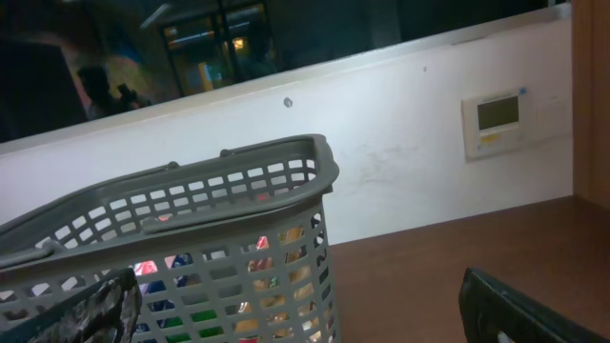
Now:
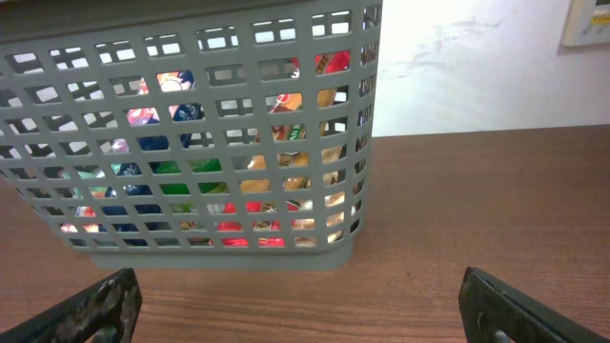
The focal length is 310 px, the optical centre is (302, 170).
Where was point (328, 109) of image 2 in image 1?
[297, 282]
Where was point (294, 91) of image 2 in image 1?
[272, 276]
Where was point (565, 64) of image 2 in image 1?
[473, 169]
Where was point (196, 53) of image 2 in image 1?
[202, 263]
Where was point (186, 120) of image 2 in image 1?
[195, 306]
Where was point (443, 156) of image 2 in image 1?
[399, 257]
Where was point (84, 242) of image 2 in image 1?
out of view
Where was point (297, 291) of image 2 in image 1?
out of view
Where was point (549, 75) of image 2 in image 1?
[464, 177]
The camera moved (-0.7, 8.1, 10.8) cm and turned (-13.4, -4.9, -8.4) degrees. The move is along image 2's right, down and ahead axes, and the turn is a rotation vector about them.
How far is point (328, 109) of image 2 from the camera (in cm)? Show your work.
Same point in image 1: (297, 282)
Lens distortion: small
Without the rotation = (297, 282) rotated by (13.4, 4.9, 8.4) degrees = (313, 205)
Parallax in y = 205 - 109 = 96 px
Pixels from centre = 205 - 170 = 35 px
Depth = (focal length * move down - pixels from centre * move ahead) / parallax = (310 * 8.1 - 35 * 10.8) / 96 = (2511 - 378) / 96 = 2133 / 96 = 22.2 cm
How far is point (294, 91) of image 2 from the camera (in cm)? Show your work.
Same point in image 1: (272, 276)
Lens distortion: small
Without the rotation = (272, 276) rotated by (13.4, 4.9, 8.4) degrees = (290, 196)
Parallax in y = 196 - 91 = 105 px
Pixels from centre = 196 - 170 = 26 px
Depth = (focal length * move down - pixels from centre * move ahead) / parallax = (310 * 8.1 - 26 * 10.8) / 105 = (2511 - 280.8) / 105 = 2230.2 / 105 = 21.2 cm
